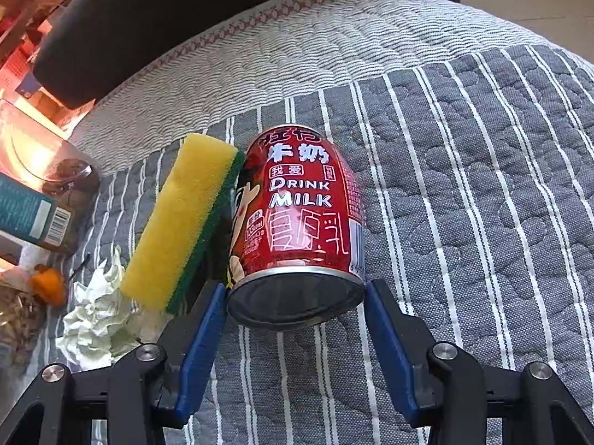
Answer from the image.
What gripper opening do I need for the yellow sponge? (in m)
0.025
Let me check the distance from the yellow sponge at (x=180, y=223) to the red milk can at (x=300, y=217). (in m)
0.052
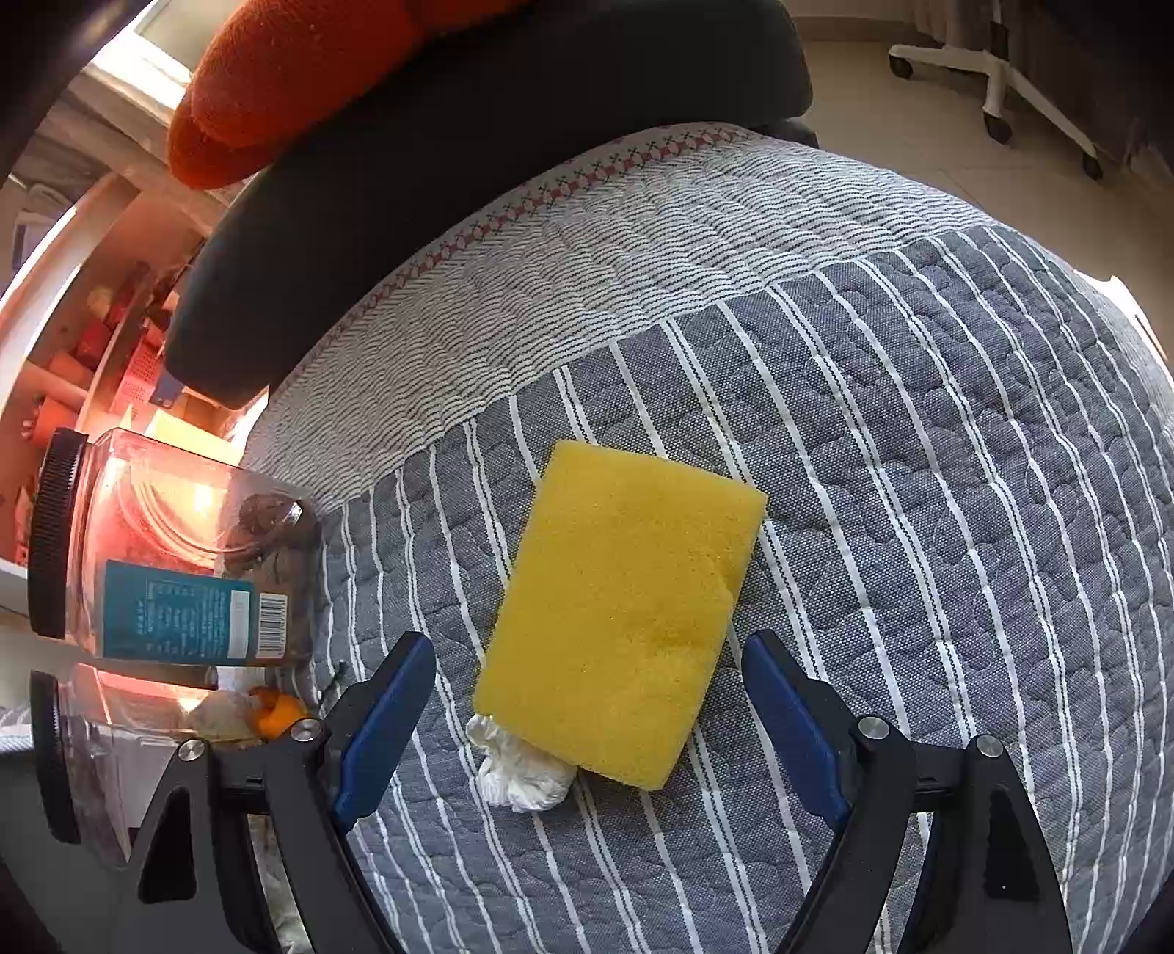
Let me check the distance from the yellow sponge at (x=624, y=610) to the black cushion at (x=478, y=162). (in m)
0.247
